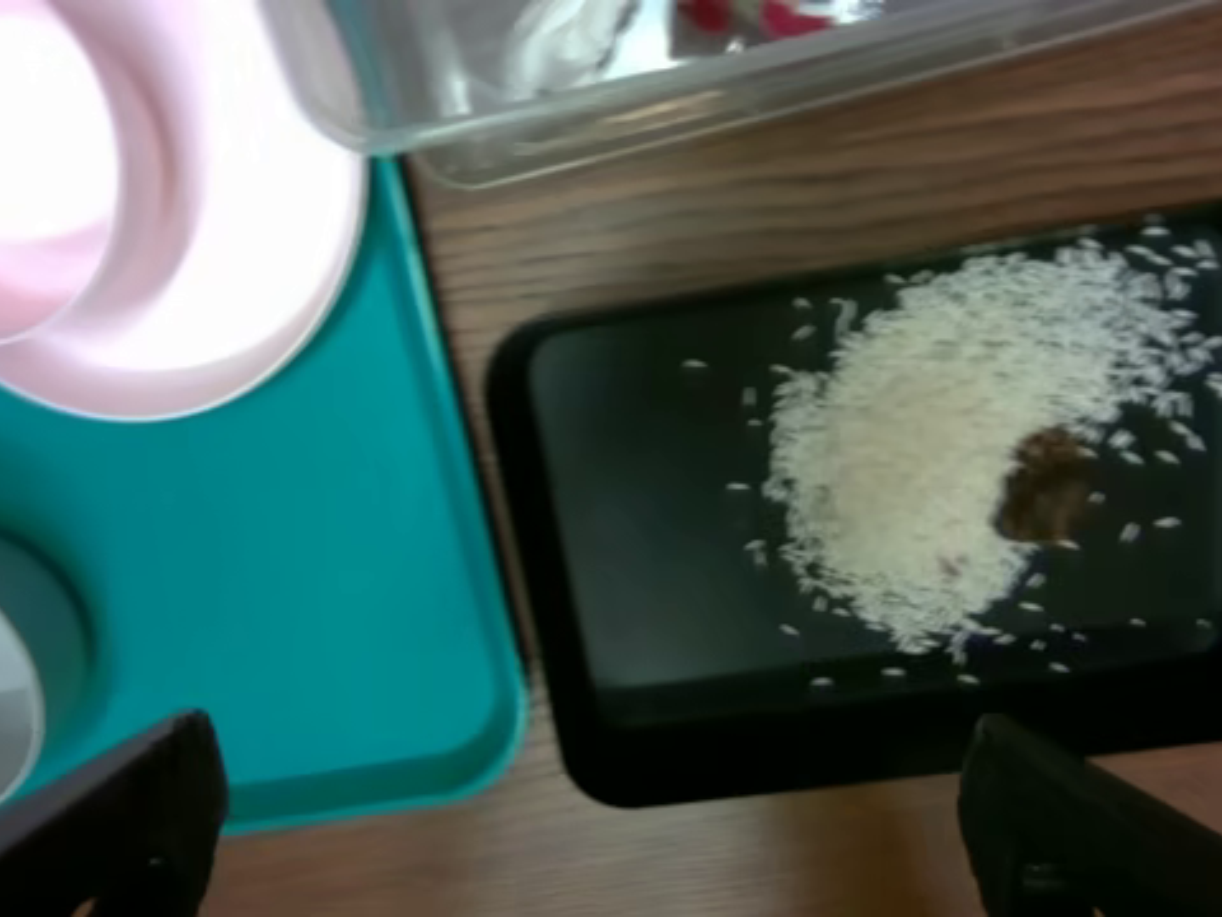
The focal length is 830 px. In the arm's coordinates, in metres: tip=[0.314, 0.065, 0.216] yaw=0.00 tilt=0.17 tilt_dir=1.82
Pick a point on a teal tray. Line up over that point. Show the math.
Teal tray: at (258, 531)
Where the gripper would land: (617, 394)
Gap right in the image ≈ -0.144 m
Gap up in the image ≈ -0.058 m
Image right, in the arm's axes = (cos(yaw), sin(yaw)) = (cos(0.00), sin(0.00)) = (1.000, 0.000)
Image up, in the arm's axes = (-sin(yaw), cos(yaw)) = (0.000, 1.000)
Move = gap right × image right + gap up × image up = -0.144 × (1.000, 0.000) + (-0.058) × (0.000, 1.000) = (-0.144, -0.058) m
Target = tip + move = (0.314, 0.065) + (-0.144, -0.058) = (0.170, 0.007) m
Length of the move = √((-0.144)² + (-0.058)²) = 0.155 m
Lined up before the move (within 0.02 m)? 0.155 ≥ 0.02, so no
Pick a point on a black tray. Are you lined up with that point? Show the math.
Black tray: at (711, 704)
Where the gripper would land: (617, 394)
Gap right in the image ≈ 0.041 m
Gap up in the image ≈ -0.130 m
Image right, in the arm's axes = (cos(yaw), sin(yaw)) = (cos(0.00), sin(0.00)) = (1.000, 0.000)
Image up, in the arm's axes = (-sin(yaw), cos(yaw)) = (0.000, 1.000)
Move = gap right × image right + gap up × image up = 0.041 × (1.000, 0.000) + (-0.130) × (0.000, 1.000) = (0.041, -0.130) m
Target = tip + move = (0.314, 0.065) + (0.041, -0.130) = (0.355, -0.065) m
Length of the move = √(0.041² + (-0.130)²) = 0.136 m
Lined up (within 0.02 m)? 0.136 ≥ 0.02, so no
